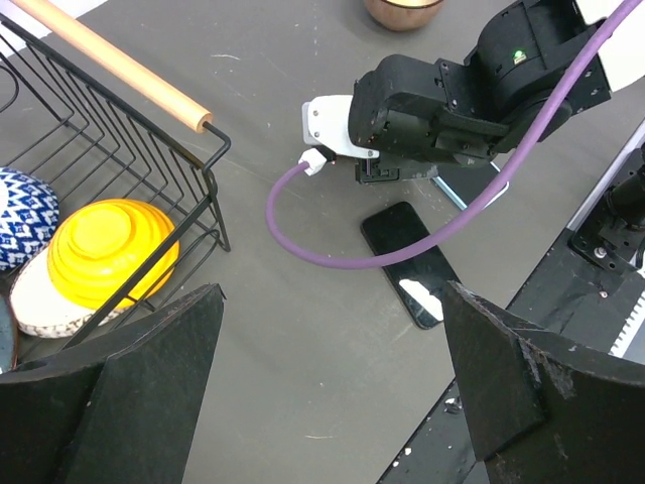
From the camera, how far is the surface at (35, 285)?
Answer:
38.8 cm
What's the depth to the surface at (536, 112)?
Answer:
24.8 cm
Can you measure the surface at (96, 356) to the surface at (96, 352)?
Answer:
0.4 cm
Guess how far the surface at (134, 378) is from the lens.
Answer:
8.5 cm
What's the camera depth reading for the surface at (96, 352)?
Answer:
8.3 cm
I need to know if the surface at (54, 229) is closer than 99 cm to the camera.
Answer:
yes
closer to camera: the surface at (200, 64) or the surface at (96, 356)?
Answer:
the surface at (96, 356)
